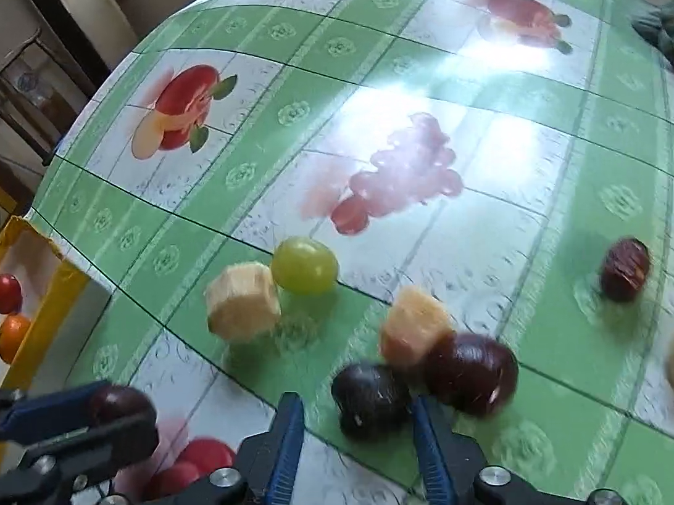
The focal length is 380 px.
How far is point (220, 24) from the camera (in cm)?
25.3
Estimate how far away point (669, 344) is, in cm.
11.4
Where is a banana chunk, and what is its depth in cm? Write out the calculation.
Location: (413, 333)
Opposite edges: (380, 354), (436, 299)
Size in the image = √((436 − 380)² + (354 − 299)²) = 78 px
True size ≈ 2.6 cm
Distance = focal length × true size ÷ size in the image = 380 × 2.6 ÷ 78 = 12.7 cm
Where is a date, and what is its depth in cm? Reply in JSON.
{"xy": [624, 269], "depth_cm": 11.6}
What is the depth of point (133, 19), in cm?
121.5
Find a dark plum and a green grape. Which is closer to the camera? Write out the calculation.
Dark plum: at (370, 407), depth ≈ 11.6 cm
Green grape: at (303, 266), depth ≈ 14.8 cm
Compare the depths: 11.6 < 14.8
Closer: dark plum
